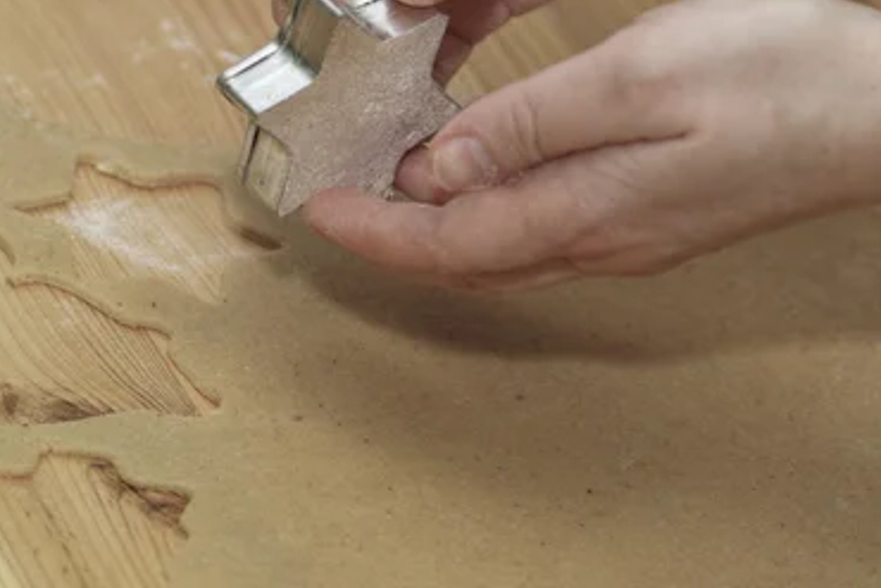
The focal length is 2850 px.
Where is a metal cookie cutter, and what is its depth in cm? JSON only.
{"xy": [339, 96], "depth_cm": 59.9}
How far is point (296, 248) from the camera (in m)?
0.659
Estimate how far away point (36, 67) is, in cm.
68.8
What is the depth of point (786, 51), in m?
0.568
